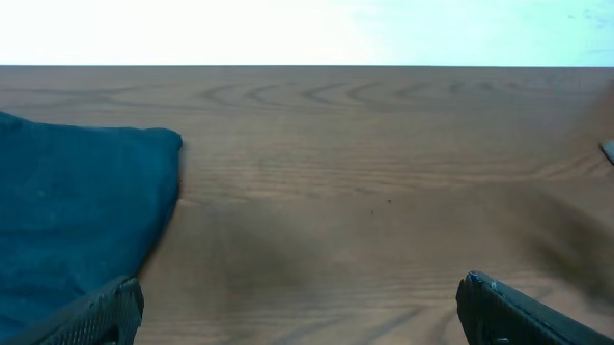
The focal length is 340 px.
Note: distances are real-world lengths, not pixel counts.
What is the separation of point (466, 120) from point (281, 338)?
542mm

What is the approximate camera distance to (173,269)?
16.57 inches

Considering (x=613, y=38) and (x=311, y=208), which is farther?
(x=613, y=38)

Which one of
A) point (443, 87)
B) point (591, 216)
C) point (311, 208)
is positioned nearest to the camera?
point (311, 208)

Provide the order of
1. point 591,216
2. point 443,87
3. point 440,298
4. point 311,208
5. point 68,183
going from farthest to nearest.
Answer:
point 443,87 → point 591,216 → point 311,208 → point 440,298 → point 68,183

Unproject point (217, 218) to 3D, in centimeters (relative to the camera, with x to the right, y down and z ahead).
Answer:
(-12.7, 6.5, 47.5)

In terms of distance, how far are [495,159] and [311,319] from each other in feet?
1.471

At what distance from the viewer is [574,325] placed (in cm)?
6.4

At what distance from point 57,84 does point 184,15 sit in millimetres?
269

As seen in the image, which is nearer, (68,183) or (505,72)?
(68,183)

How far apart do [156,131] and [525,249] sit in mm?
572

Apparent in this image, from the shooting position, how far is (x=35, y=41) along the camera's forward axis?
24.08 inches

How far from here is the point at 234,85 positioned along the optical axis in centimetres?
66.5

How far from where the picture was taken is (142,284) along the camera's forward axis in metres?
0.405

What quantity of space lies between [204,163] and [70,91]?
31.1 cm

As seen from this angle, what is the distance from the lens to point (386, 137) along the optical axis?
62.0 centimetres

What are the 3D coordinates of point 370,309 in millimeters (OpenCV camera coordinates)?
(79, 170, 419)

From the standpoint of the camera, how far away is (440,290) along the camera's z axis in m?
0.446

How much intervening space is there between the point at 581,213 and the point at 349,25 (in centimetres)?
53.4

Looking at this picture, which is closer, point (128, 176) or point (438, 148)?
point (128, 176)

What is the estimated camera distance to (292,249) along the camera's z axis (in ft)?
1.505

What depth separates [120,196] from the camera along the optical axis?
0.400 meters

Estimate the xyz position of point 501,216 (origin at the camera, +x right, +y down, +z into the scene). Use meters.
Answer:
(0.308, 0.069, 0.537)
